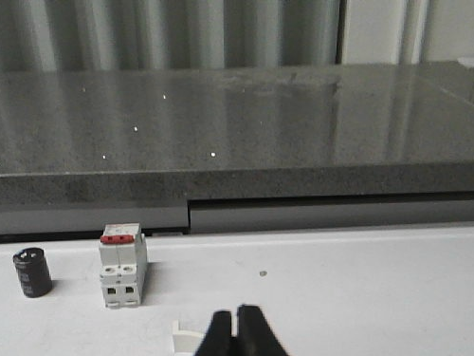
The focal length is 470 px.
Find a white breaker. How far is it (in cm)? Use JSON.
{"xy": [121, 247], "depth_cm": 46.3}
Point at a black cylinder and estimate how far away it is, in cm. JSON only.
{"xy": [29, 261], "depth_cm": 47.0}
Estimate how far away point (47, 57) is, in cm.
103.0
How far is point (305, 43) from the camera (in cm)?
105.0
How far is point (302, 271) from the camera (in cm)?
53.0
